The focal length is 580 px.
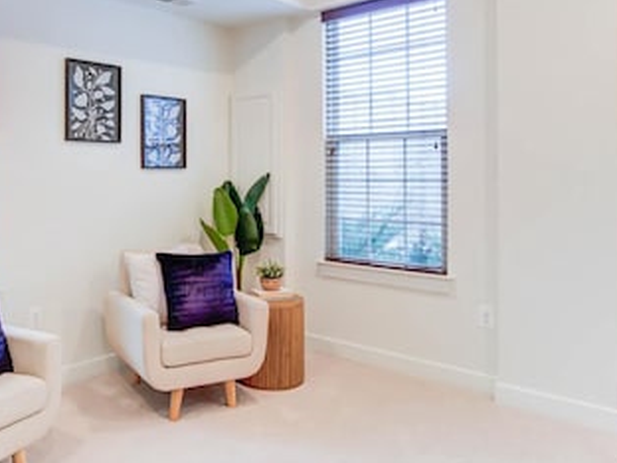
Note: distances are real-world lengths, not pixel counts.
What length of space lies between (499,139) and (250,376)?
6.40 feet

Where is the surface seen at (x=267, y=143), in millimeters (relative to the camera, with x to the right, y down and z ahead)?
(-322, -667, 4314)

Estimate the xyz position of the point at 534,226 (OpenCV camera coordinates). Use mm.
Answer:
(1188, -38, 3300)

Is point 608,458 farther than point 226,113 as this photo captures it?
No

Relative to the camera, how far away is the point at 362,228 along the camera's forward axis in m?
4.09

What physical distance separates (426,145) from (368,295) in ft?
3.53

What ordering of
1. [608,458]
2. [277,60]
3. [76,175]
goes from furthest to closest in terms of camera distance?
1. [277,60]
2. [76,175]
3. [608,458]

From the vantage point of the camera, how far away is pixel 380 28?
3.88 m

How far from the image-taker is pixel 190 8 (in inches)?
154

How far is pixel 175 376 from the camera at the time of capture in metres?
2.99

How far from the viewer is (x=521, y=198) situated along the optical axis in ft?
10.9

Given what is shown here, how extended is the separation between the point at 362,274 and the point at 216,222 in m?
1.08

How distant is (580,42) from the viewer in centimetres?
308

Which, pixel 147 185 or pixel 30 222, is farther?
pixel 147 185

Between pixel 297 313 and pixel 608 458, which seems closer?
pixel 608 458

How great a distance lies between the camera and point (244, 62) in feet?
14.6

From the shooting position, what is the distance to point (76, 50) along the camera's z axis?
11.2 ft

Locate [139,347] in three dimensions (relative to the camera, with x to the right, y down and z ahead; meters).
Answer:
(-0.90, 0.60, 2.98)

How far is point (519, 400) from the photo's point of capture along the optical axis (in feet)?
11.2

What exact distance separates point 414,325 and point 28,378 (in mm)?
2367

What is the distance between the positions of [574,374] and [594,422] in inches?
9.2

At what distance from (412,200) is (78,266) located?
218cm

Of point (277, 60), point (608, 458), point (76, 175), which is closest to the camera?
point (608, 458)
